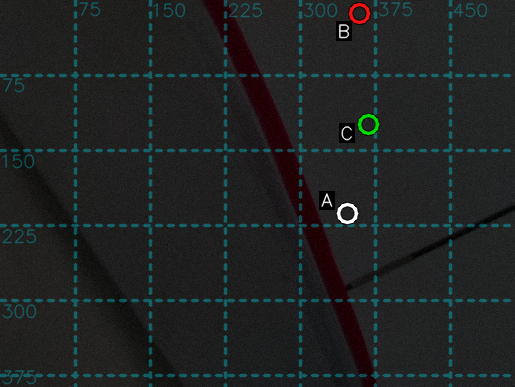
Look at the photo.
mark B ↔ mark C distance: 0.076 metres
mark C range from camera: 0.327 metres
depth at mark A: 0.328 metres
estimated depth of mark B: 0.333 metres
